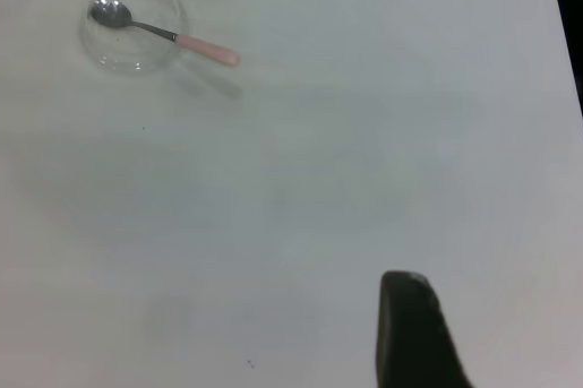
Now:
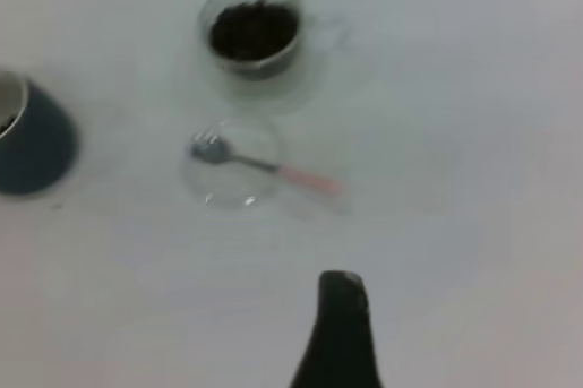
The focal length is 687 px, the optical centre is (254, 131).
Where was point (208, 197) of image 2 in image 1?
[101, 58]
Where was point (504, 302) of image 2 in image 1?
[373, 191]
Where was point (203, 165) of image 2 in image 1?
[99, 27]
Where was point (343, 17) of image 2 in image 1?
out of view
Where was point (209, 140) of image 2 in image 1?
[110, 4]
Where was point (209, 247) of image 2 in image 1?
[93, 104]
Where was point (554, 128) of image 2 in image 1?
[445, 48]
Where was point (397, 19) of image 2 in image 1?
out of view
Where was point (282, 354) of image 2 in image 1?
[150, 212]
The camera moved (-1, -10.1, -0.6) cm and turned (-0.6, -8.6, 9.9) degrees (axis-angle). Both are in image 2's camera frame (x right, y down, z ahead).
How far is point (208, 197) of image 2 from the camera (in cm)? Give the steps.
Match in image 1: (101, 58)
Lens distortion: small
Corrected for the turn = (101, 58) rotated by (0.6, 8.6, -9.9) degrees = (195, 71)
Shift in y = 71 − 197 = -126 px
Pixels from centre = 71 − 131 = -60 px
Depth = (focal length × move down − pixels from centre × move ahead) ÷ shift = (687 × (-10.1) − (-60) × (-0.6)) ÷ (-126) = (-6938.7 − 36) ÷ (-126) = -6974.7 ÷ (-126) = 55.4 cm
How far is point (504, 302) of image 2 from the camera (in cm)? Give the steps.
Match in image 1: (373, 191)
Lens distortion: small
Corrected for the turn = (373, 191) rotated by (0.6, 8.6, -9.9) degrees = (491, 155)
Shift in y = 155 − 302 = -147 px
Pixels from centre = 155 − 131 = 24 px
Depth = (focal length × move down − pixels from centre × move ahead) ÷ shift = (687 × (-10.1) − 24 × (-0.6)) ÷ (-147) = (-6938.7 − (-14.4)) ÷ (-147) = -6924.3 ÷ (-147) = 47.1 cm
